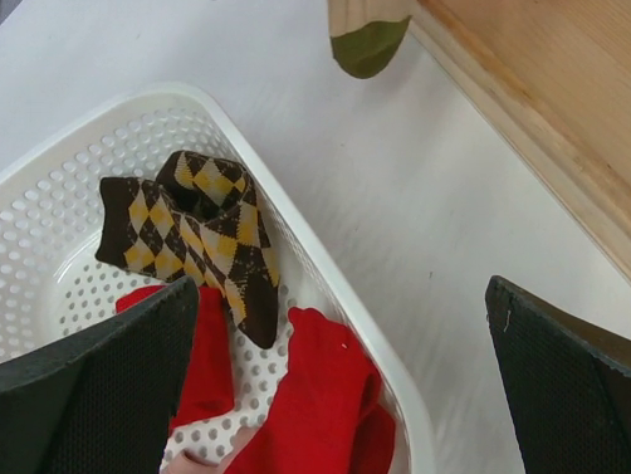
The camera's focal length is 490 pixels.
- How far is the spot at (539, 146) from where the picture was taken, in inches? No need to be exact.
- 11in
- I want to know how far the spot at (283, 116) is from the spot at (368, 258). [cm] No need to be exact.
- 16cm
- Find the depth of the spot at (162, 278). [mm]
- 380mm
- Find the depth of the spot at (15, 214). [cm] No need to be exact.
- 38cm
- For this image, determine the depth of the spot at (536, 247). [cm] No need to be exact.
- 30cm
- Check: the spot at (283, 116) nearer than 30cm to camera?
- no
